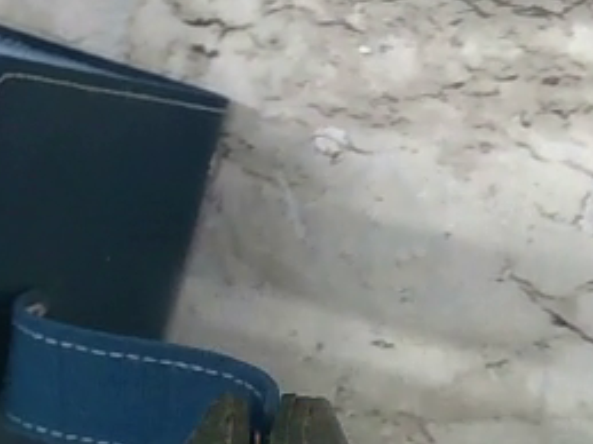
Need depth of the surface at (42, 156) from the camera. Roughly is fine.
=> Maybe 7 in.
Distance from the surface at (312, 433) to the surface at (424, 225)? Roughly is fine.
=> They're about 4 in apart.
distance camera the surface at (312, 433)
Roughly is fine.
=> The depth is 5 in.
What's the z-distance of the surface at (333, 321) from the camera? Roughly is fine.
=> Close to 9 in.
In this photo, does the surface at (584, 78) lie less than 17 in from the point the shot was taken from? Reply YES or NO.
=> YES
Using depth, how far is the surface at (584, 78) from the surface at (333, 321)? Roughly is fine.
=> Estimated: 3 in.
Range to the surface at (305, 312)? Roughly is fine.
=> About 9 in.
